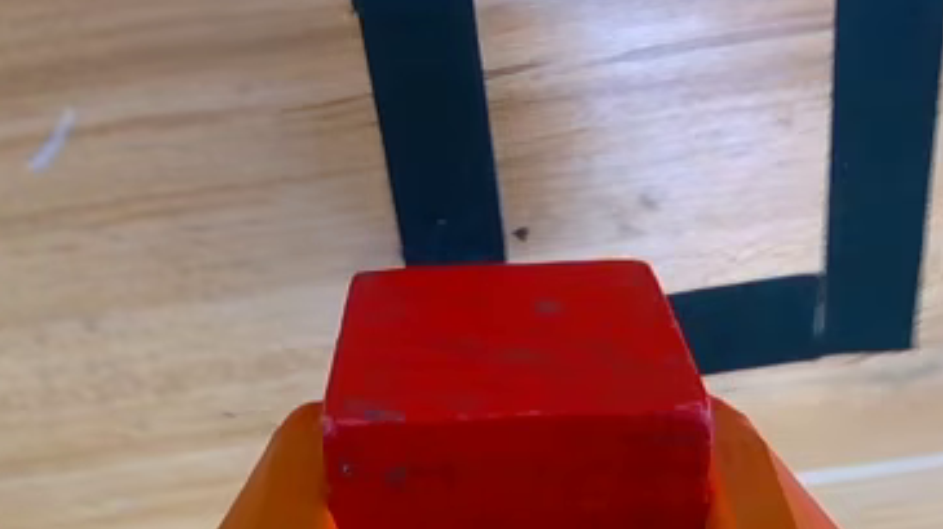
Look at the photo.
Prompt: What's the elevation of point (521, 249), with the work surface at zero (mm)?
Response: 0

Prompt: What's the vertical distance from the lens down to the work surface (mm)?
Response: 183

